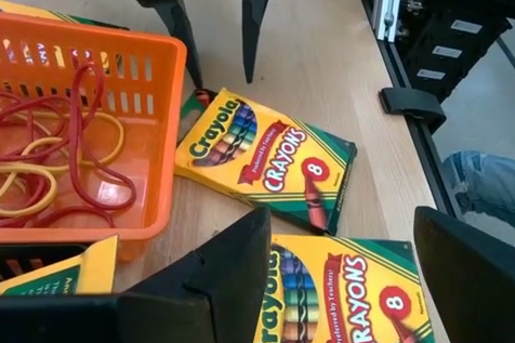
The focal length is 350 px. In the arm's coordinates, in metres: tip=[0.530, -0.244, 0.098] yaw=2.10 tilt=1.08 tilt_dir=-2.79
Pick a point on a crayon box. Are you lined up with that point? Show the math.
Crayon box: pixel (274, 162)
Spot straight below the gripper: (279, 299)
Error right in the picture ≈ -0.008 m
Error up in the picture ≈ 0.081 m
Picture right, in the arm's axes = (cos(yaw), sin(yaw)) = (cos(2.10), sin(2.10)) = (-0.505, 0.863)
Picture up, in the arm's axes = (-sin(yaw), cos(yaw)) = (-0.863, -0.505)
Move = error right × picture right + error up × picture up = -0.008 × (-0.505, 0.863) + 0.081 × (-0.863, -0.505) = (-0.066, -0.048) m
New position = tip + move = (0.530, -0.244) + (-0.066, -0.048) = (0.464, -0.292) m
Distance to move = √((-0.066)² + (-0.048)²) = 0.082 m
Lined up (within 0.02 m)? 0.082 ≥ 0.02, so no
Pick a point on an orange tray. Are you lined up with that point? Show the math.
Orange tray: pixel (23, 51)
Spot straight below the gripper: (279, 299)
Error right in the picture ≈ -0.144 m
Error up in the picture ≈ 0.094 m
Picture right, in the arm's axes = (cos(yaw), sin(yaw)) = (cos(2.10), sin(2.10)) = (-0.505, 0.863)
Picture up, in the arm's axes = (-sin(yaw), cos(yaw)) = (-0.863, -0.505)
Move = error right × picture right + error up × picture up = -0.144 × (-0.505, 0.863) + 0.094 × (-0.863, -0.505) = (-0.008, -0.172) m
New position = tip + move = (0.530, -0.244) + (-0.008, -0.172) = (0.522, -0.416) m
Distance to move = √((-0.008)² + (-0.172)²) = 0.172 m
Lined up (within 0.02 m)? 0.172 ≥ 0.02, so no
